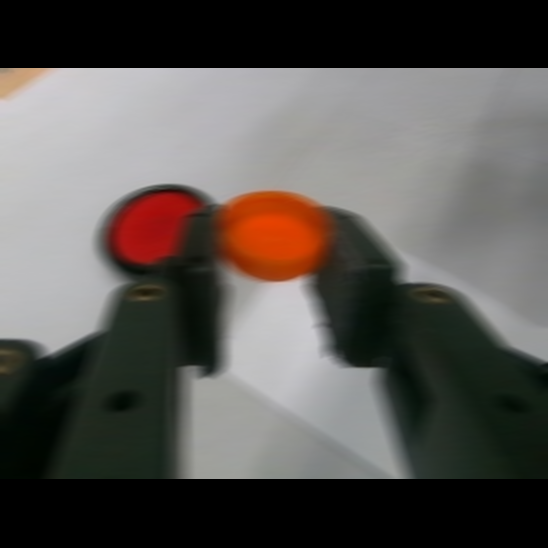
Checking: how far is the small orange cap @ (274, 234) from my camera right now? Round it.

9cm

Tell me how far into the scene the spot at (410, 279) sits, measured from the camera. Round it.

20cm

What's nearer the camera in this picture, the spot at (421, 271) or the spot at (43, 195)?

the spot at (421, 271)

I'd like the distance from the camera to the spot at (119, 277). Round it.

21cm

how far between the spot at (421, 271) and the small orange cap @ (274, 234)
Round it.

14cm

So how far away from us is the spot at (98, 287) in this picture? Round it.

21cm

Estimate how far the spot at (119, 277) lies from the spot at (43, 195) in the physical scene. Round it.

10cm

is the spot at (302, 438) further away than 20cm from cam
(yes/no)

no

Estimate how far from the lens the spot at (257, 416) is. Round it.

16cm

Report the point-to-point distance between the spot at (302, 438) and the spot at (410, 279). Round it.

10cm

